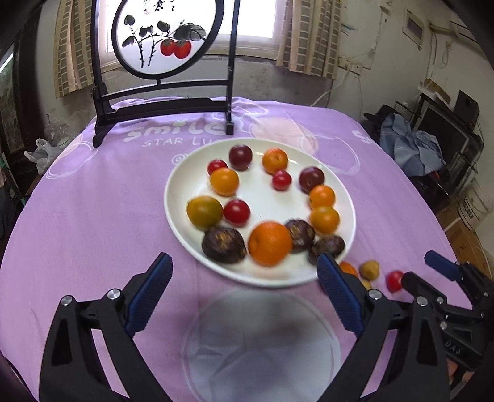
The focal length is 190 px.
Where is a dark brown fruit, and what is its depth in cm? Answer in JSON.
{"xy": [223, 245], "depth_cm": 17.5}
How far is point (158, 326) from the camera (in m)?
0.145
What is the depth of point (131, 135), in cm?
37.1
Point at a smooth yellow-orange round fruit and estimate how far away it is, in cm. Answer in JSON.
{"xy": [223, 180], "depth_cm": 24.3}
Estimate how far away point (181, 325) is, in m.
0.150
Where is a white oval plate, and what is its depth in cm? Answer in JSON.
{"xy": [189, 177], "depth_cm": 26.2}
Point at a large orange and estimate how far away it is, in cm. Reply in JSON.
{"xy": [270, 240], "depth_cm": 17.3}
